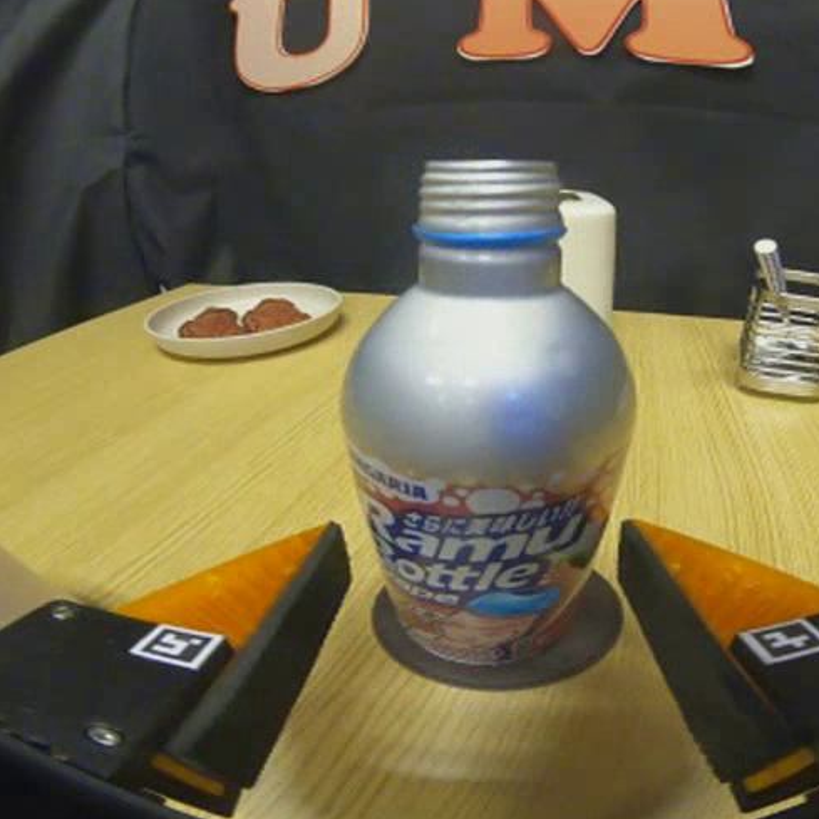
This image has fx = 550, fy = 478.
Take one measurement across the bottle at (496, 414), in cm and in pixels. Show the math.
Actual size ≈ 6.5 cm
Edge pixels: (342, 414), (633, 414)
Size in pixels = 633 - 342 = 291 px
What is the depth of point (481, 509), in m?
0.113
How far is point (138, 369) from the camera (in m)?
0.457
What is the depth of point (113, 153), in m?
0.690
